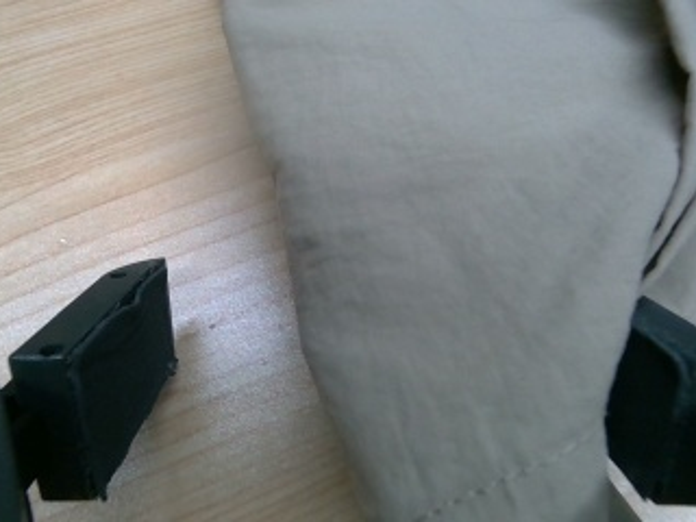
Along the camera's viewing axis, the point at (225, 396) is 9.8 cm out.
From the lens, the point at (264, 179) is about 12.0 cm away.
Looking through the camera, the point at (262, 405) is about 9.8 cm away.
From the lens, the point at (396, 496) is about 7.8 cm away.
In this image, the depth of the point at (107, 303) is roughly 7.0 cm.
